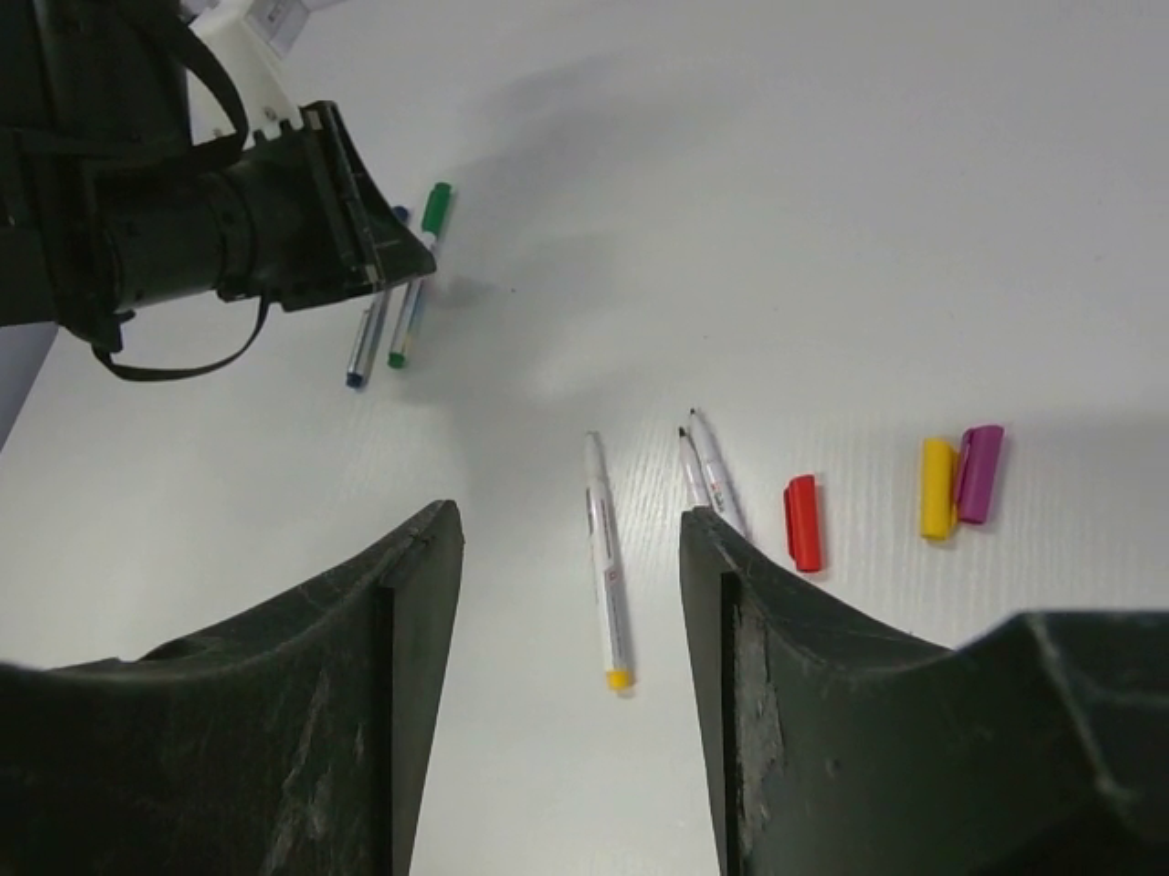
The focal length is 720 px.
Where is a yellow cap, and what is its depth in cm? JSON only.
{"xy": [939, 457], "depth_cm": 29.7}
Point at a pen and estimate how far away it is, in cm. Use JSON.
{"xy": [603, 528], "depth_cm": 35.5}
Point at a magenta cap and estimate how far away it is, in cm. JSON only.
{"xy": [979, 451], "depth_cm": 29.2}
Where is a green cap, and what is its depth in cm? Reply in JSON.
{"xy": [441, 196], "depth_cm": 49.4}
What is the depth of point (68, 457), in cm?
58.2
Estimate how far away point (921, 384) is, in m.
0.320
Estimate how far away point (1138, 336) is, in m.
0.291
